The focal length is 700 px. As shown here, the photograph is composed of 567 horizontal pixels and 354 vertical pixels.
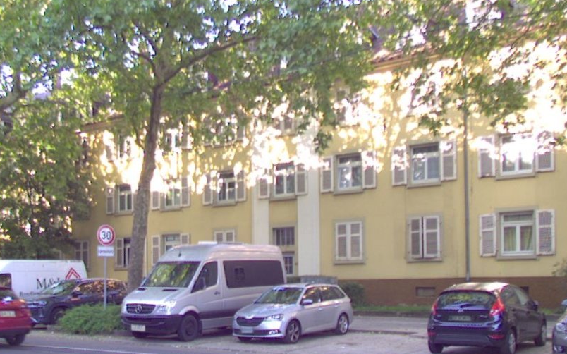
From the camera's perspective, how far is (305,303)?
58.8 ft

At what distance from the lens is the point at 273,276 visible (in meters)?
21.4

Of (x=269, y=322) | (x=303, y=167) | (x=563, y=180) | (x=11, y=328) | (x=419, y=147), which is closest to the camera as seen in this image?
(x=11, y=328)

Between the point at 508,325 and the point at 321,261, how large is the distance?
17428mm

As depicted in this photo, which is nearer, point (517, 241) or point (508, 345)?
point (508, 345)

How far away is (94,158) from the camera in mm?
39703

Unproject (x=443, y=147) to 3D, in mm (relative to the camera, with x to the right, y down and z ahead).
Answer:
(6191, -1049, 28856)

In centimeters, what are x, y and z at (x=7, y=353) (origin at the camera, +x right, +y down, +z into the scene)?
(-582, 359, 1403)

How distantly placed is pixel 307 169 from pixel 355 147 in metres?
2.39

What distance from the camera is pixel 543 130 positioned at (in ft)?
88.5

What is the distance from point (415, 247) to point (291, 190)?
22.2 feet

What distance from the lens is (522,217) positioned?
27426 mm

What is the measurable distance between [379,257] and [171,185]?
1248cm

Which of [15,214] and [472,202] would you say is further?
[15,214]

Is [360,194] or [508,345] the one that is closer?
[508,345]

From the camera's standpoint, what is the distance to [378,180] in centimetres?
3019

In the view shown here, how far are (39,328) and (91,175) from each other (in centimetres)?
2607

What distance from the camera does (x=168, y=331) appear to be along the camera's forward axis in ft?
57.2

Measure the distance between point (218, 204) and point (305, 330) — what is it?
17677 mm

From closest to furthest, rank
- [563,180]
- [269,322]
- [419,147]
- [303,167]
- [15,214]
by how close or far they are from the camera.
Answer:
[269,322] < [563,180] < [419,147] < [303,167] < [15,214]

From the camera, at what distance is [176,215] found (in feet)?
118

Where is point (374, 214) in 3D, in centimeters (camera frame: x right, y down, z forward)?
(375, 157, 3012)

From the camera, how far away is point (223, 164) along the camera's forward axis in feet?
114
